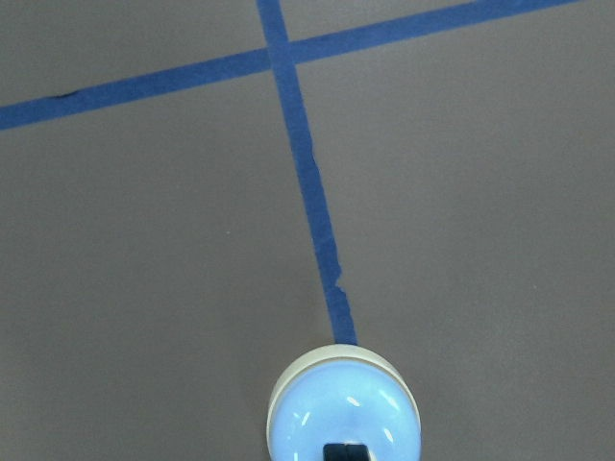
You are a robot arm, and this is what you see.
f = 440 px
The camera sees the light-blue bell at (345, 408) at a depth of 169 mm.
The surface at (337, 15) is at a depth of 196 mm.
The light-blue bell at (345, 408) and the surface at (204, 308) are 74 mm apart.
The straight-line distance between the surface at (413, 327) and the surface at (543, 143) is 103 mm.
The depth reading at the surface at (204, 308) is 196 mm.
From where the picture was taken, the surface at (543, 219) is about 203 mm away.
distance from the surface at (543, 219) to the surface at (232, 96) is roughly 151 mm
